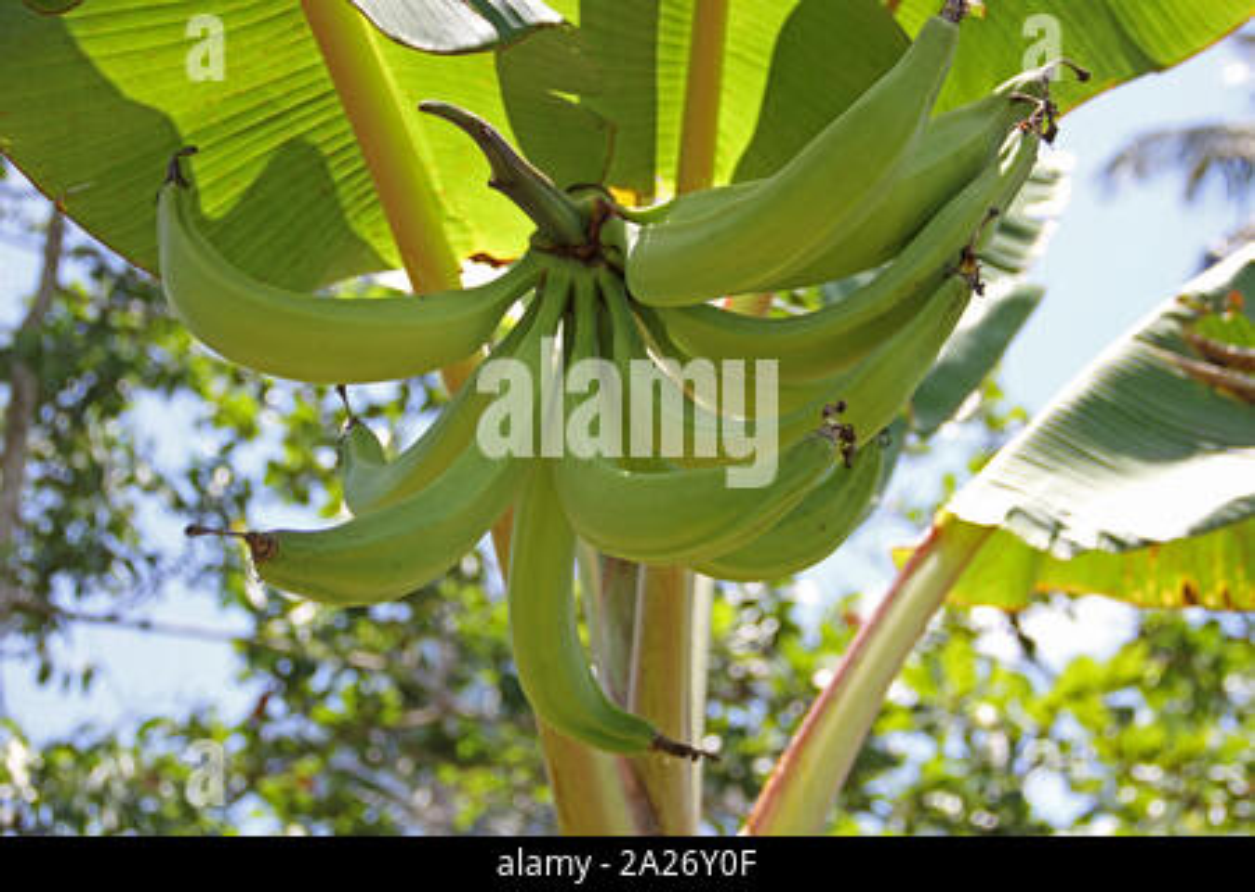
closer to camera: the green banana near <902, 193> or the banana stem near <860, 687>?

green banana

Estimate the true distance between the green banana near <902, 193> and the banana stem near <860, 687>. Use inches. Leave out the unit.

25.6

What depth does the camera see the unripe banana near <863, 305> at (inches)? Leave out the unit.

45.2

